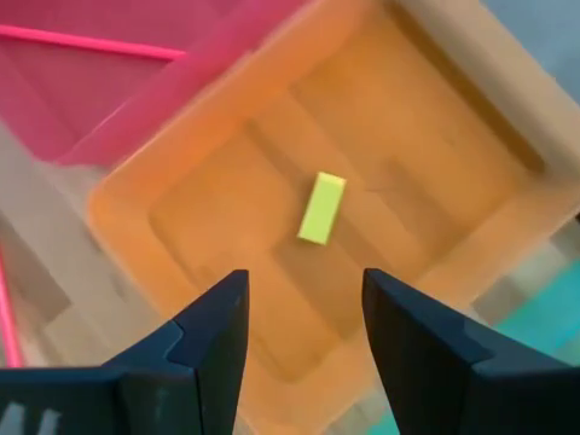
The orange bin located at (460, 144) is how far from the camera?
Approximately 28.7 cm.

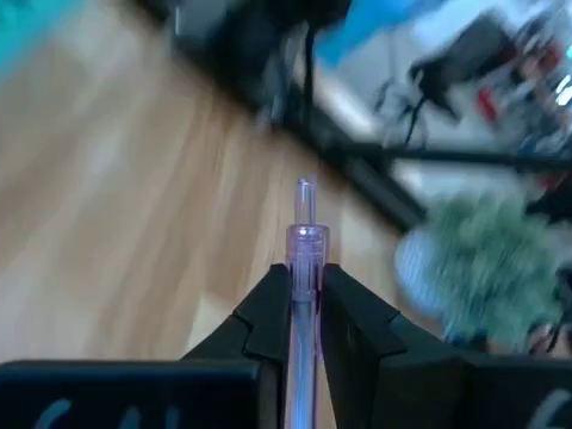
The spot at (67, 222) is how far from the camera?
Approximately 19.8 cm.

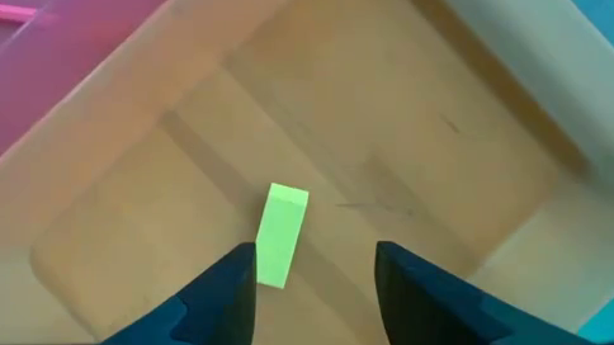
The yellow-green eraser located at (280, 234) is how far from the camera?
Approximately 20.1 cm.

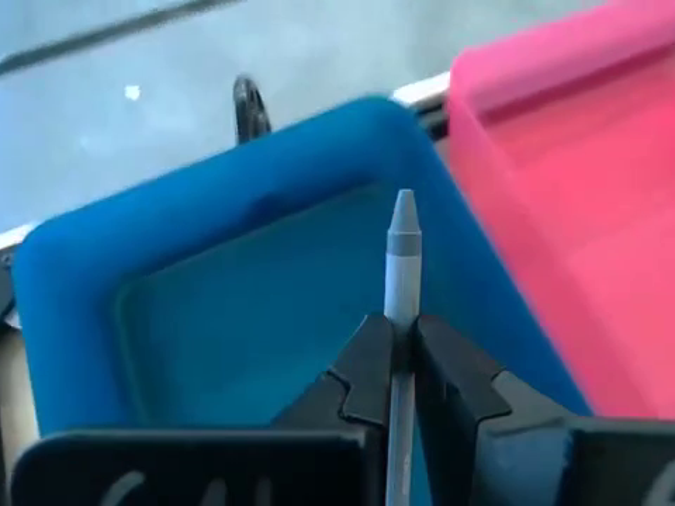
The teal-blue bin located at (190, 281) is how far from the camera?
Approximately 25.8 cm.

